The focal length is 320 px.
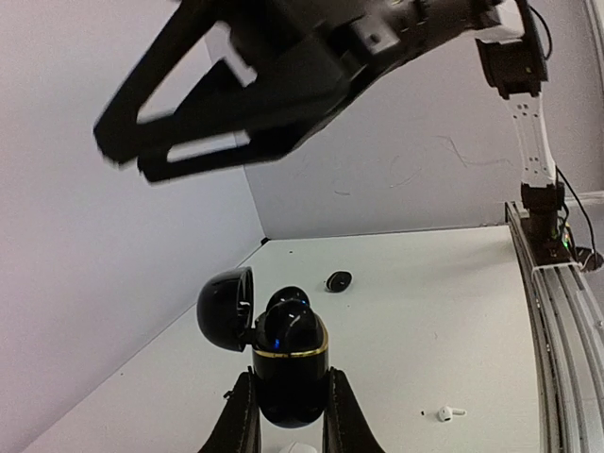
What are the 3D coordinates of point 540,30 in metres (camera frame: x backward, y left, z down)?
(-0.491, -0.564, -0.434)

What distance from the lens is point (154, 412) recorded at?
41.6cm

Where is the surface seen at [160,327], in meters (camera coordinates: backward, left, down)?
(-0.681, 0.310, 0.249)

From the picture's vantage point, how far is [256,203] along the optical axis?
103.1cm

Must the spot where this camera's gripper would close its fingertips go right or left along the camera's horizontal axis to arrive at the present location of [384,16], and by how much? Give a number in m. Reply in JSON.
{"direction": "right", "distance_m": 0.041}

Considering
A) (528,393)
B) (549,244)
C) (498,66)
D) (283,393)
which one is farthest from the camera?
(549,244)

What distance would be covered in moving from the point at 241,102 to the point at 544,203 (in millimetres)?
595

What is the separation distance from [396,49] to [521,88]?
392mm

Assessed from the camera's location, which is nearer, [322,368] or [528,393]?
[322,368]

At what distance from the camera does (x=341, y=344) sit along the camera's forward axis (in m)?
0.479

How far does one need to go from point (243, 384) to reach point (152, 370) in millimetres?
562

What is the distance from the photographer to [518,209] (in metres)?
0.665

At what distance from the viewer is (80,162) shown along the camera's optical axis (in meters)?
0.539

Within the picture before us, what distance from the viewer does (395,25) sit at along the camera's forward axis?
122 millimetres

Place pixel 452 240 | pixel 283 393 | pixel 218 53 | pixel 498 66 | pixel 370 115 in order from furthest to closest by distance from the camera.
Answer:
pixel 218 53 > pixel 370 115 > pixel 452 240 > pixel 498 66 > pixel 283 393

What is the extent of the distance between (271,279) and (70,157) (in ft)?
1.741

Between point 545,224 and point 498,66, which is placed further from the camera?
point 545,224

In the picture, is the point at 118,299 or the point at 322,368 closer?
the point at 322,368

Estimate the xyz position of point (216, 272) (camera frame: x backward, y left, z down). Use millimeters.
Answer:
(-858, 210, 142)

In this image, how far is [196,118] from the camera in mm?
91

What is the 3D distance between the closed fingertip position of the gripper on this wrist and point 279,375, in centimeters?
1.5

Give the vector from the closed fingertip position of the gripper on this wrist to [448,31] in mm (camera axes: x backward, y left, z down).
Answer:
(-46, -84, -155)

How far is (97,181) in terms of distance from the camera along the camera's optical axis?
0.574 meters

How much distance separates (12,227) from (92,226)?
17.2cm

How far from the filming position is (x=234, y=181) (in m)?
0.950

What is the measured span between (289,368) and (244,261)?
0.850 metres

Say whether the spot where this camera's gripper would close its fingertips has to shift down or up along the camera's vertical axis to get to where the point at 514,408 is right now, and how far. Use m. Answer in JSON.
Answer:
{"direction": "down", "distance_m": 0.161}
